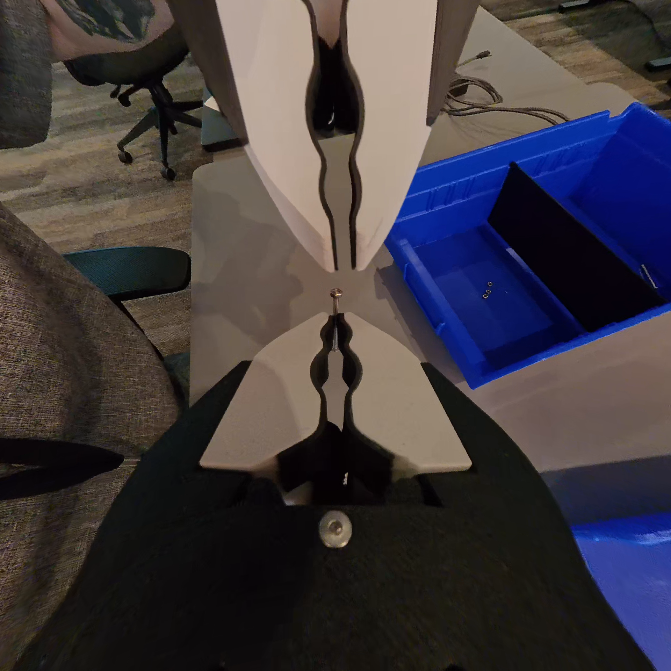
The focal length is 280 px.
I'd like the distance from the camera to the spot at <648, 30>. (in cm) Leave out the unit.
202

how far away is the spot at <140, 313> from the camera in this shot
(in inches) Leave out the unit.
49

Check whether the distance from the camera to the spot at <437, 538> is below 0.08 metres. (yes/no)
Yes.

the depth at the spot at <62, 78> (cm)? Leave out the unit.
238

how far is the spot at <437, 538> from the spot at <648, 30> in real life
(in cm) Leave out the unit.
371

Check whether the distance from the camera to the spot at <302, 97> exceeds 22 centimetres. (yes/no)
No.

